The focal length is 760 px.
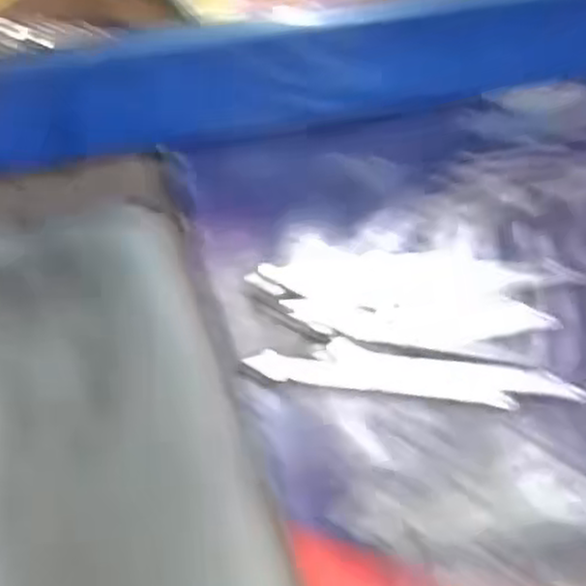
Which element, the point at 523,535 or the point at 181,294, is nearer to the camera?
the point at 523,535

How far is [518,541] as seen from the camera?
27.7 centimetres

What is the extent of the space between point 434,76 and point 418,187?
0.187ft

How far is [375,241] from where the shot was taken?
0.346 metres

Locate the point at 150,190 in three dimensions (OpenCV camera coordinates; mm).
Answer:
(-66, -48, 344)

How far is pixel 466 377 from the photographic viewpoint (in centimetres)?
30.7

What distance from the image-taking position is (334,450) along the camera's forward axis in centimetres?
28.9

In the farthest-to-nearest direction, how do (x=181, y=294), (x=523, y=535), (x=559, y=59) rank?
(x=559, y=59)
(x=181, y=294)
(x=523, y=535)

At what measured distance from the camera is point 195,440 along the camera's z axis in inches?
10.91

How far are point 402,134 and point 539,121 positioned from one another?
0.071 meters

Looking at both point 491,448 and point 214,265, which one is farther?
point 214,265

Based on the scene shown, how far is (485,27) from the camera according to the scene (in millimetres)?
347

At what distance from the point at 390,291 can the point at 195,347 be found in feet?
0.278

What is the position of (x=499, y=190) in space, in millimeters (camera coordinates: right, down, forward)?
(96, -50, 365)

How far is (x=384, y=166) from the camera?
0.371 metres

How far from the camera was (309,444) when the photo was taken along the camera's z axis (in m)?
0.289

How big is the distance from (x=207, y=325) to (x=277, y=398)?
0.133 ft

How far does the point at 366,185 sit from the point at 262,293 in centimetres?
8.7

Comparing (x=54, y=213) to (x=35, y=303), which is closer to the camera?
(x=35, y=303)

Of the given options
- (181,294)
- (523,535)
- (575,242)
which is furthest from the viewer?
(575,242)

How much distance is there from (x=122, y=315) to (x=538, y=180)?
20.7 centimetres

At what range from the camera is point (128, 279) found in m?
0.311

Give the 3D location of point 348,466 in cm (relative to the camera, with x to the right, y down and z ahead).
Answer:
(1.9, 6.0, 28.7)
